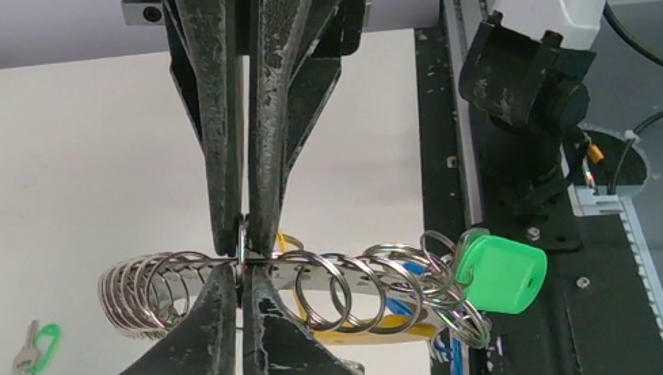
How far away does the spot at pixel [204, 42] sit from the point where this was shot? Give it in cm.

That's 13.0 cm.

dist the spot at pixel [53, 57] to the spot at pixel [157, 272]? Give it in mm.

It comes to 831 mm.

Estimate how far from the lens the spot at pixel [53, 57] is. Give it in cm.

Roughly 86.1 cm.

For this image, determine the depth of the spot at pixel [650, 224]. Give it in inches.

Estimated at 20.0 in.

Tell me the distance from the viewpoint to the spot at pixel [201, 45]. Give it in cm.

Maybe 13.0 cm.

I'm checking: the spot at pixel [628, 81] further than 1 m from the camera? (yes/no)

No.

